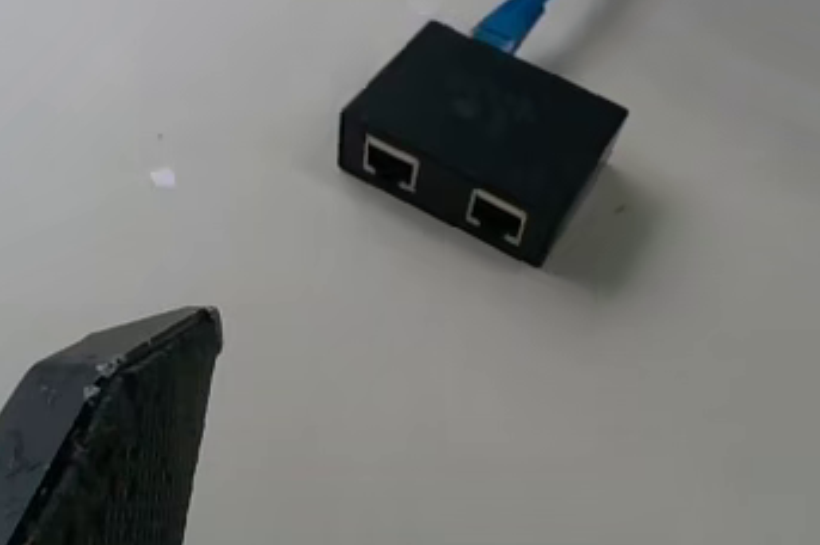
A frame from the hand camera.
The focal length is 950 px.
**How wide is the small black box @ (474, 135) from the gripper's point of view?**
2.2 inches

